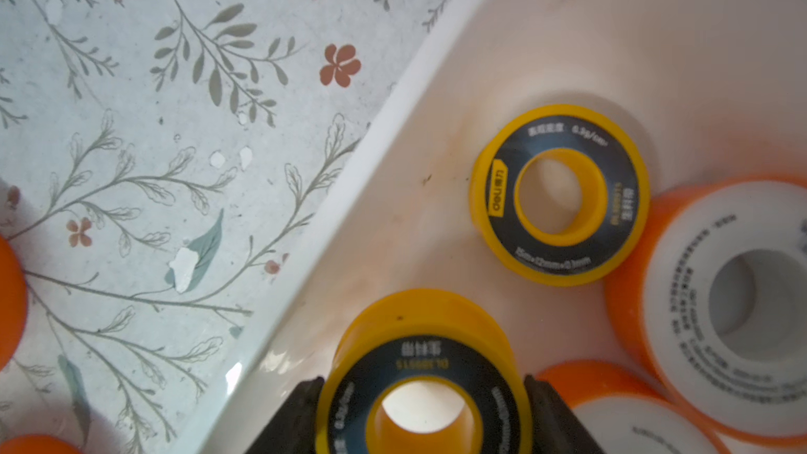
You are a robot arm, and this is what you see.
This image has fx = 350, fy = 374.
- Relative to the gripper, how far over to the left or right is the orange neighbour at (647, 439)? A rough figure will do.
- Something like 7cm to the right.
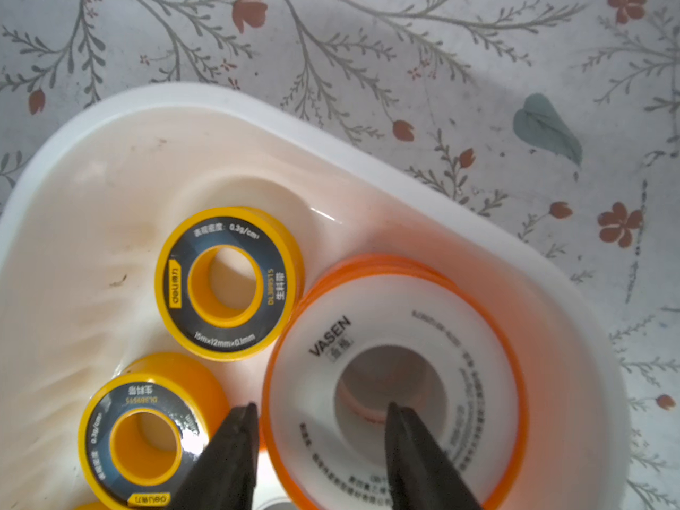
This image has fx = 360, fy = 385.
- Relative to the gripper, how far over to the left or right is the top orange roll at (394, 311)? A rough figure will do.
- Something like 2cm to the right.
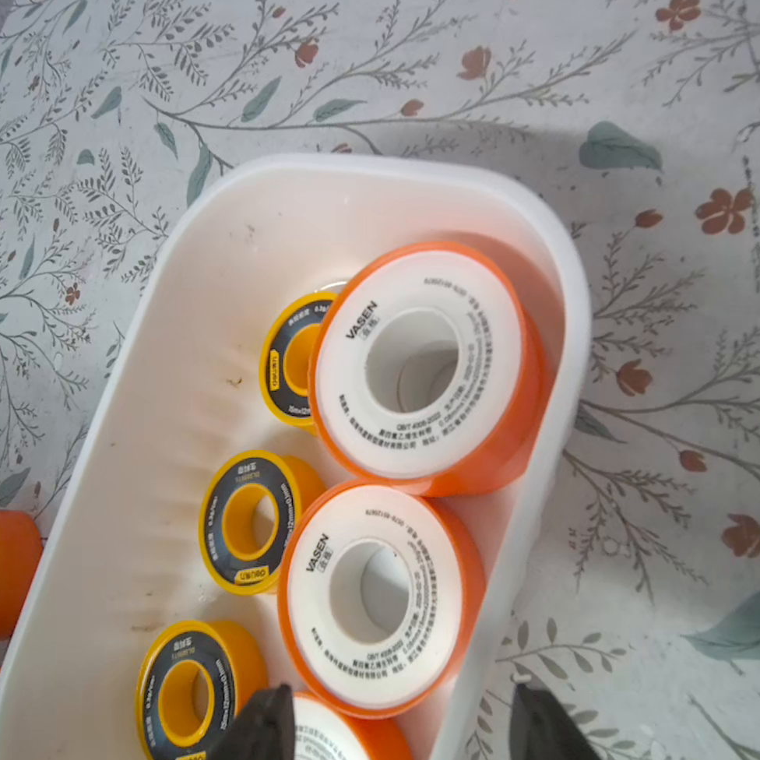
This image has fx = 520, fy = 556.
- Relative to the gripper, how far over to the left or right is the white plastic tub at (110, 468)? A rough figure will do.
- Something like 11cm to the left.
